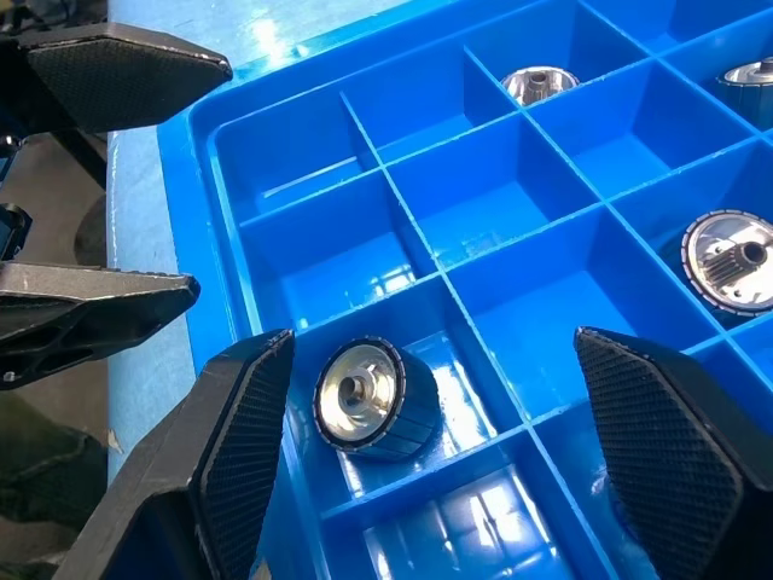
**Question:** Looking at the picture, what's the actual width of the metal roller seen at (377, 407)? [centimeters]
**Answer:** About 3.8 centimeters, judging by the image.

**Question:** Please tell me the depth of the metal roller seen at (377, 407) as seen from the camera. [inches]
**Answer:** Around 5.4 inches.

